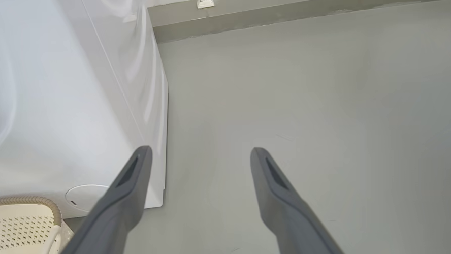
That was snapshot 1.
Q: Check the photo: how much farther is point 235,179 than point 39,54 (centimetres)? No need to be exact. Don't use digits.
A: twenty-nine centimetres
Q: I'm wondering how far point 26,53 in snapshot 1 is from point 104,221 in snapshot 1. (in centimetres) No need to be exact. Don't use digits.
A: twenty-four centimetres
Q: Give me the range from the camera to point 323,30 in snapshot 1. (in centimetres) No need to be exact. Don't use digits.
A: eighty-nine centimetres
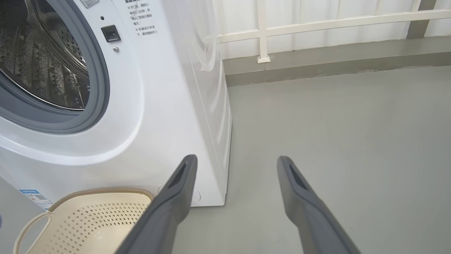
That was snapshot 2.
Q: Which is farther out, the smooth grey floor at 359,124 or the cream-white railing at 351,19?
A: the cream-white railing
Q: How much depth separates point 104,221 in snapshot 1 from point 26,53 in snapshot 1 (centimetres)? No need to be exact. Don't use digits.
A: fifteen centimetres
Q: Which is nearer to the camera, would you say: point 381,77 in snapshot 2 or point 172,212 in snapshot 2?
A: point 172,212 in snapshot 2
